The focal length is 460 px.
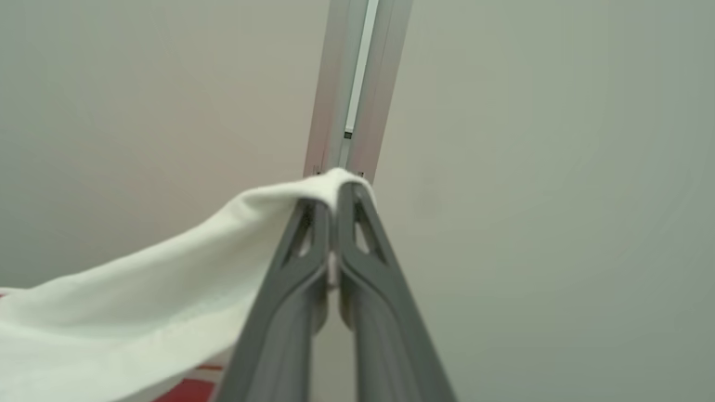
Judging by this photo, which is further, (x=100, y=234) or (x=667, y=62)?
(x=100, y=234)

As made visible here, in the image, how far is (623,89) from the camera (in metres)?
0.455

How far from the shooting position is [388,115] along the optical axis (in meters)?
0.474

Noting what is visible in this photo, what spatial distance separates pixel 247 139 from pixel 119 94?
0.158 meters

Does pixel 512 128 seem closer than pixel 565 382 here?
Yes

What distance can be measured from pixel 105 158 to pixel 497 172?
17.59 inches

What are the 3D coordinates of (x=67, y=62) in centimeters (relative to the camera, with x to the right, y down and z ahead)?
(-33.2, -15.7, 48.4)

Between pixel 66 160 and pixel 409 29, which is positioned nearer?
pixel 409 29

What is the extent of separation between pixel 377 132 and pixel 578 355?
341 mm

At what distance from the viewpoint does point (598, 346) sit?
0.547 metres

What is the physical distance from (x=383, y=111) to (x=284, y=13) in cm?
14.3

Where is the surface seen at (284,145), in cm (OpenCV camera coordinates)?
(-8.0, -6.1, 49.7)

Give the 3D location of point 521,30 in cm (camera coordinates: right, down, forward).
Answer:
(15.8, -16.5, 44.1)

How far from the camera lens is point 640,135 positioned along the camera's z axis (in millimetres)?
468

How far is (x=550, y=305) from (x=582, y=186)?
0.140 m

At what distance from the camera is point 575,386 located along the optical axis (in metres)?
0.566

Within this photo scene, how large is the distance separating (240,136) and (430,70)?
0.216m

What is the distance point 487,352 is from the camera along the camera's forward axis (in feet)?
1.839

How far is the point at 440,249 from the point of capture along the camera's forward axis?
0.524m

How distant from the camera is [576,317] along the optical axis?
0.538 metres

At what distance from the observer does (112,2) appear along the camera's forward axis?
0.455m
